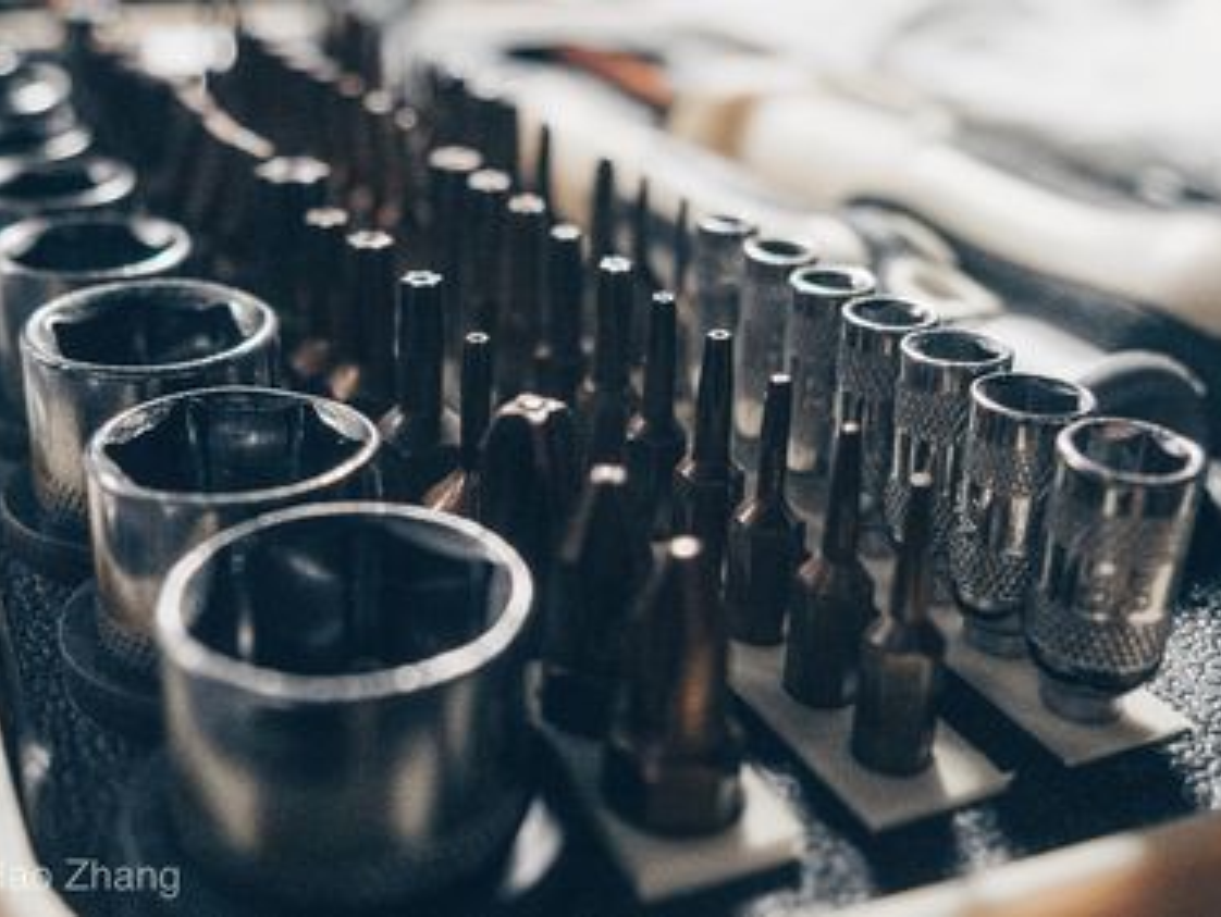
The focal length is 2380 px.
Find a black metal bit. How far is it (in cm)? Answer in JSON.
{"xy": [677, 706], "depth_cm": 15.9}
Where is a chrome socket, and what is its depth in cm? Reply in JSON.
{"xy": [347, 703], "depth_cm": 14.6}
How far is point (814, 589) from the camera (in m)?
0.174
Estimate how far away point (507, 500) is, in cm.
17.8
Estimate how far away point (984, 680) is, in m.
0.183
